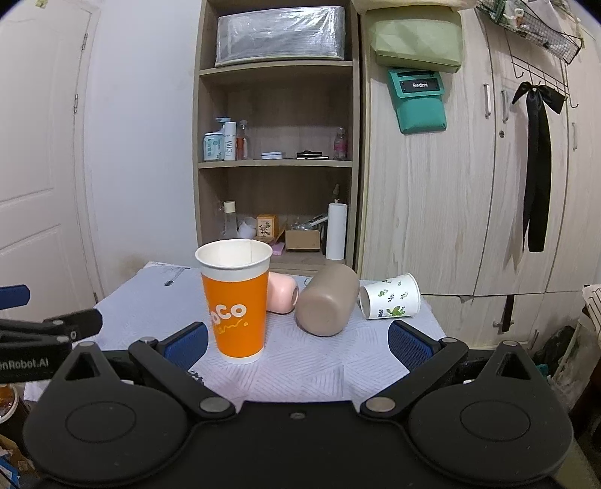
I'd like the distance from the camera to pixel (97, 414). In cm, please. Pixel (97, 414) has a depth from the camera of 4.3 cm.
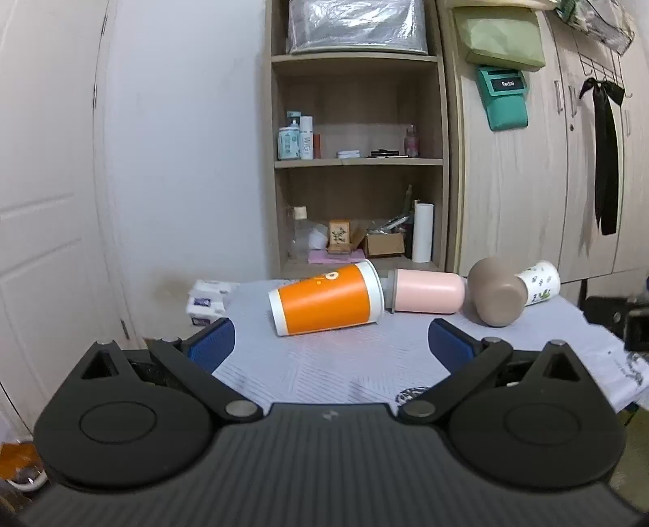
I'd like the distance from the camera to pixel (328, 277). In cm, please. Pixel (328, 277) has a depth from the camera of 38.2 cm.
